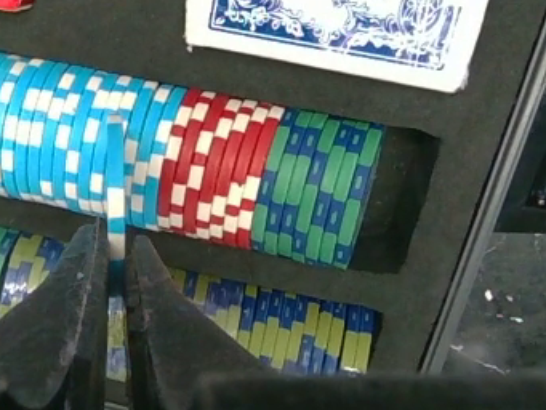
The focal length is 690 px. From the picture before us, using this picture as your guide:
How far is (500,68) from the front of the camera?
0.17 meters

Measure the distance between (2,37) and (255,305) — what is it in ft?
0.33

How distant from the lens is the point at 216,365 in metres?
0.08

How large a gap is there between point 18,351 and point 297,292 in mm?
127

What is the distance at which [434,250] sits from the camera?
7.54 inches

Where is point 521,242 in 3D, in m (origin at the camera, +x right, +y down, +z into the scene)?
(0.078, 0.012, 0.247)

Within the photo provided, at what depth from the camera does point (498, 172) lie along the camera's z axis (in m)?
0.18

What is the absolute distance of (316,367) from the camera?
0.19m

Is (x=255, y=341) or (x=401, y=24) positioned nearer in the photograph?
(x=401, y=24)

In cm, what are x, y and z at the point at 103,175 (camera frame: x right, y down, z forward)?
(-4.2, -0.7, 16.9)

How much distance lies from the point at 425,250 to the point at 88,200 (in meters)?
0.09

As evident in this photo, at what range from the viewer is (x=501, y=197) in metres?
0.18

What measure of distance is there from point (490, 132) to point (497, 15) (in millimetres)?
28

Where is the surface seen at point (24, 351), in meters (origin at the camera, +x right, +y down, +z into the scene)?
(-0.028, 0.017, 0.076)

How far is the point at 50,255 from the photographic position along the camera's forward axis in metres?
0.19

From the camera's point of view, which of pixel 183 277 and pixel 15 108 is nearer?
pixel 15 108

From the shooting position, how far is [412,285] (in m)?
0.20

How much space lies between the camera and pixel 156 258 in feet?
0.38

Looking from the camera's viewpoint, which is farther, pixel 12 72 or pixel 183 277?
pixel 183 277

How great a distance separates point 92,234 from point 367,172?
7.2 cm
